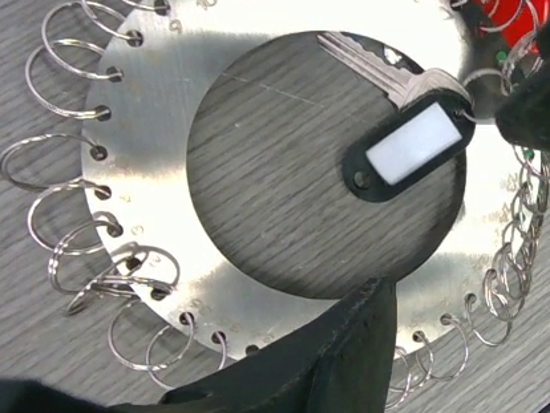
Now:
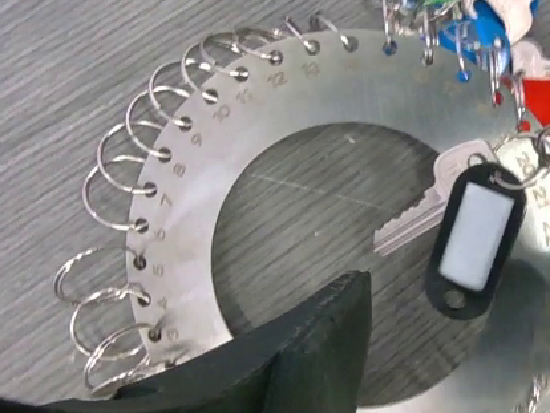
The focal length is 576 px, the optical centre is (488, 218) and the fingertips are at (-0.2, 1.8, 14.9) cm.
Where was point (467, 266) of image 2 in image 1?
[397, 163]
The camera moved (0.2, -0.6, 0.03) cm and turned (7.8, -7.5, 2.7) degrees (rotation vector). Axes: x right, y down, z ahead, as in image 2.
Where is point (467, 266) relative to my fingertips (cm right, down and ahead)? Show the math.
Match in image 1: (397, 163)
Lens distortion: small
Corrected for the turn = (397, 163) rotated by (-7.8, 7.5, -2.7) degrees = (473, 244)
Parallax in y = 244 - 266 = -22 px
Pixels from centre = 244 - 218 = 26 px
Depth = (focal length · move down - pixels from centre · move ahead) / parallax = (576 · (-0.6) - 26 · 0.03) / (-22) = (-345.6 - 0.78) / (-22) = -346.38 / (-22) = 15.7 cm
Right of the camera = (x - centre x) · depth / focal length = (467 - 488) · 15.7 / 576 = -0.6 cm
Down from the camera = (y - centre y) · depth / focal length = (266 - 218) · 15.7 / 576 = 1.3 cm
From the fingertips = (right, down, depth) - fingertips = (-0.6, 1.3, 15.7) - (-0.2, 1.8, 14.9) = (-0.4, -0.5, 0.8) cm
Between the fingers? maybe
